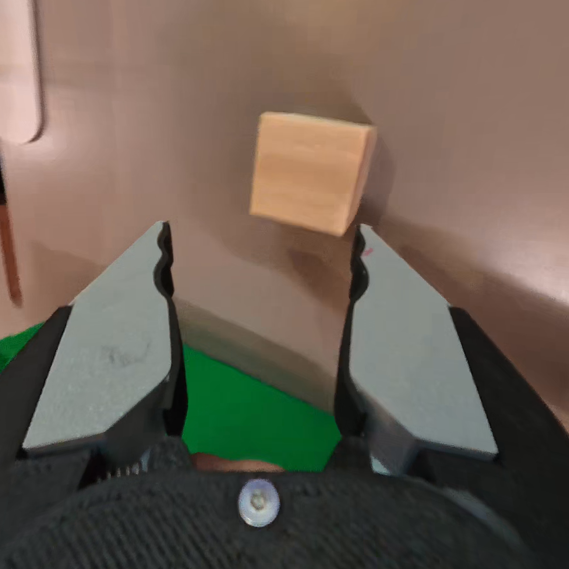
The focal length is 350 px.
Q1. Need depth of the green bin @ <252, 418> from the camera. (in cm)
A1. 27.0

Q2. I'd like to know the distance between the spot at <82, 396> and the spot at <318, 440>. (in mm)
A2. 232

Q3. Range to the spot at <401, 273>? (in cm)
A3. 10.4

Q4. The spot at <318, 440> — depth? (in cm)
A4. 27.2

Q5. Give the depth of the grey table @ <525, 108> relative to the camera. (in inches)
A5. 6.8

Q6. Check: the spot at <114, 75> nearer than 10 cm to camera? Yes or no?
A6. No

